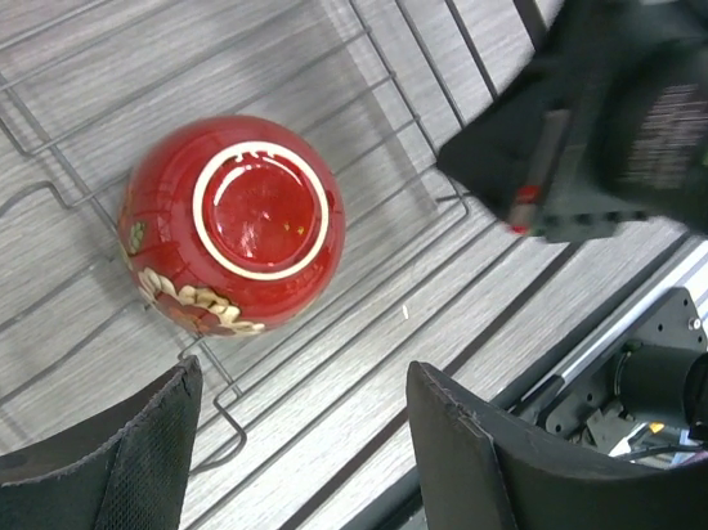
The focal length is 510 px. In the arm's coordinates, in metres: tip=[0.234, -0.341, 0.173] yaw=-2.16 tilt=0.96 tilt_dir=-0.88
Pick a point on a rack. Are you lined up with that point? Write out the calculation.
Rack: at (332, 77)
Spot straight below the gripper: (209, 348)
Offset right in the image ≈ 0.075 m
Offset up in the image ≈ 0.170 m
Image right, in the arm's axes = (cos(yaw), sin(yaw)) = (cos(-2.16), sin(-2.16)) = (-0.556, -0.831)
Image up, in the arm's axes = (-sin(yaw), cos(yaw)) = (0.831, -0.556)
Move = offset right · image right + offset up · image up = 0.075 · (-0.556, -0.831) + 0.170 · (0.831, -0.556) = (0.100, -0.157) m
New position = tip + move = (0.234, -0.341) + (0.100, -0.157) = (0.334, -0.498) m
Distance to move = √(0.100² + (-0.157)²) = 0.186 m
Lined up (within 0.02 m)? 0.186 ≥ 0.02, so no
